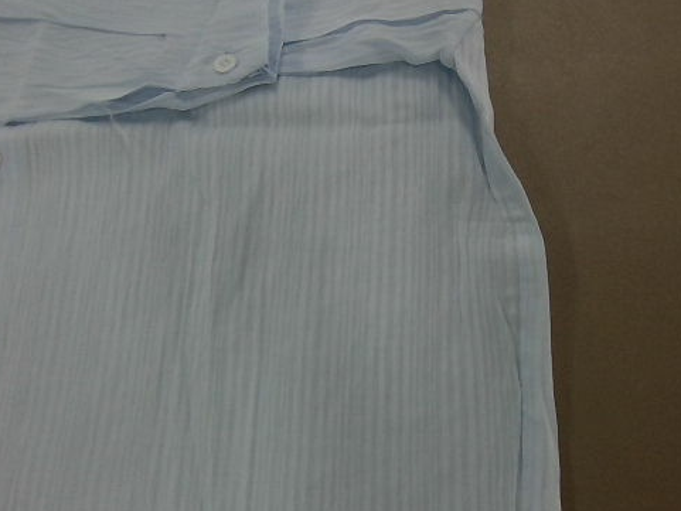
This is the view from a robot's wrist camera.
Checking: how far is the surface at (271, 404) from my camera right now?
Around 11.7in.
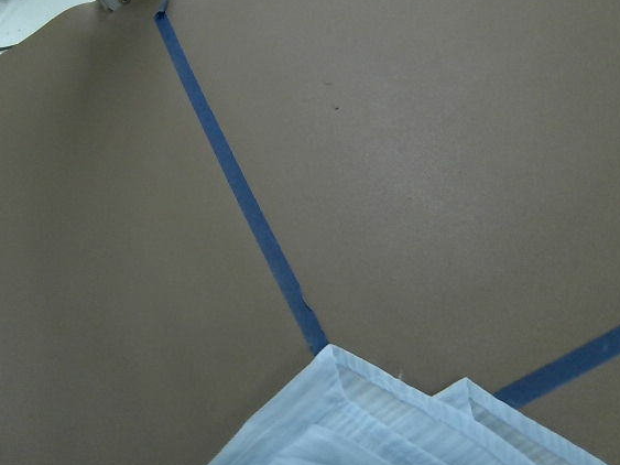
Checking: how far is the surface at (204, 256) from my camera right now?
Around 11.1in.
